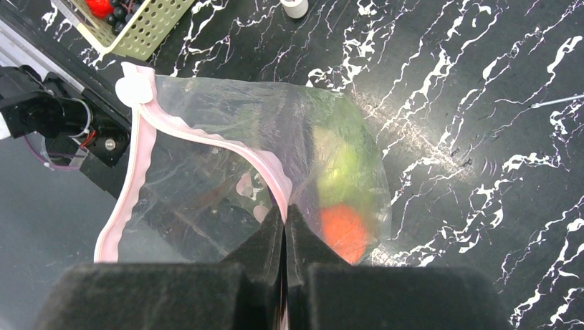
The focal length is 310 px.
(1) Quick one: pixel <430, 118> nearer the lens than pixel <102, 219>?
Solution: yes
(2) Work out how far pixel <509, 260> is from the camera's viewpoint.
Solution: 16.1 inches
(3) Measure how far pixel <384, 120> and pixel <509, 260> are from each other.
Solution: 9.8 inches
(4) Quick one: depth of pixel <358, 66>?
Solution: 17.2 inches
